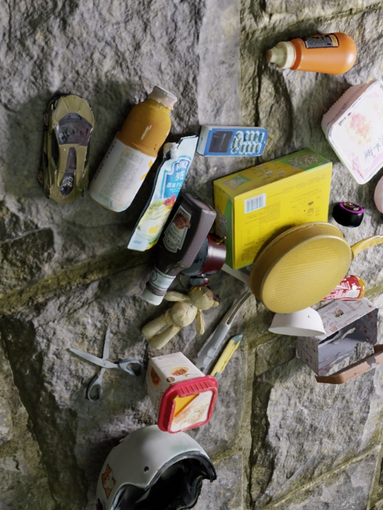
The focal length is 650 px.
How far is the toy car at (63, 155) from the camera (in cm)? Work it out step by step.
Edges: (71, 94), (61, 202)
Physical span parallel to the image plane ≈ 15.3 cm
Apparent span = √((71 − 61)² + (202 − 94)²) = 108 px
Distance from the camera = focal length × physical span / apparent span = 650 × 15.3 / 108 = 92.1 cm
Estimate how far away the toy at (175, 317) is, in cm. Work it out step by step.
Edges: (141, 330), (218, 303)
Physical span parallel to the image plane ≈ 15.0 cm
Apparent span = √((218 − 141)² + (330 − 303)²) = 82 px
Distance from the camera = focal length × physical span / apparent span = 650 × 15.0 / 82 = 118.9 cm
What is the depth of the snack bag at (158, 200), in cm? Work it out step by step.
Edges: (183, 136), (142, 251)
Physical span parallel to the image plane ≈ 19.1 cm
Apparent span = √((183 − 142)² + (251 − 136)²) = 122 px
Distance from the camera = focal length × physical span / apparent span = 650 × 19.1 / 122 = 101.8 cm
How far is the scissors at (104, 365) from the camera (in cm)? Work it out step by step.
Edges: (85, 395), (143, 365)
Physical span parallel to the image plane ≈ 12.0 cm
Apparent span = √((143 − 85)² + (395 − 365)²) = 65 px
Distance from the camera = focal length × physical span / apparent span = 650 × 12.0 / 65 = 120.0 cm
